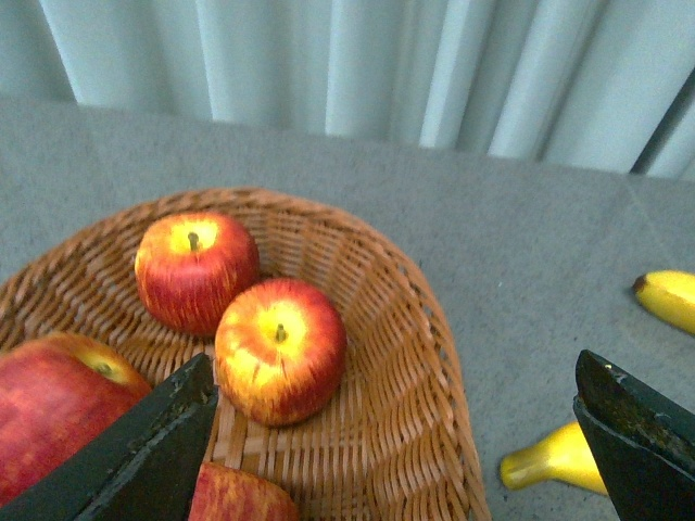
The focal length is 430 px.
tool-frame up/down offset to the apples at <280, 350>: down by 0.066 meters
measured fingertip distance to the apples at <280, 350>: 0.110 meters
